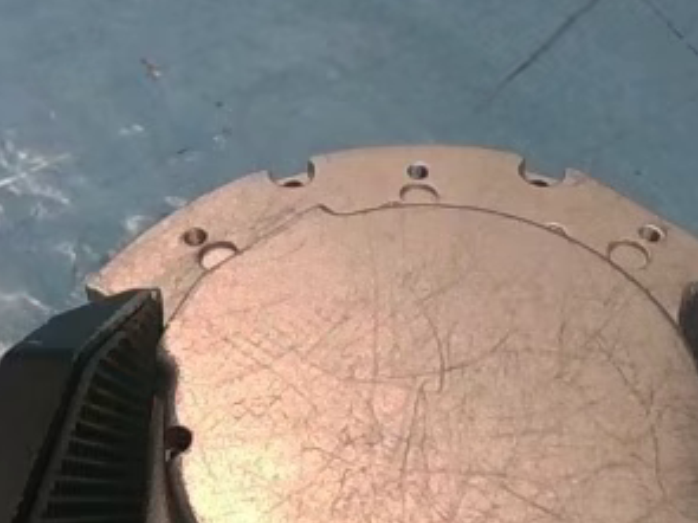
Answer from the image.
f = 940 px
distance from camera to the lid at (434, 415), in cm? Around 10 cm
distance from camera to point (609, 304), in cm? Around 11 cm
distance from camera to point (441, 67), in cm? Around 21 cm
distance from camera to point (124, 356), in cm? Around 9 cm
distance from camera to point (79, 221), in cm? Around 18 cm
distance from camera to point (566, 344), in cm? Around 10 cm
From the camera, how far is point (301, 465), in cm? Around 10 cm
